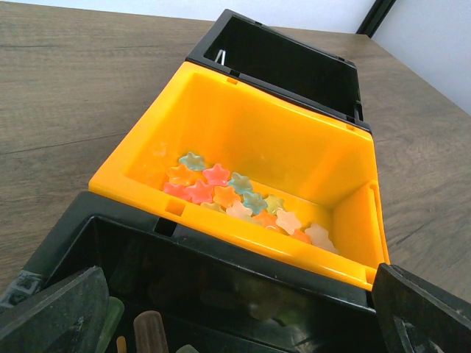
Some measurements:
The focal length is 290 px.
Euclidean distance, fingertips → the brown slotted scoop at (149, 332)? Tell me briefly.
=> My estimate: 82 mm.
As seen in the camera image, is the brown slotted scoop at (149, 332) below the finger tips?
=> Yes.
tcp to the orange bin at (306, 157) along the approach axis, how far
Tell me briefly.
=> Approx. 140 mm.
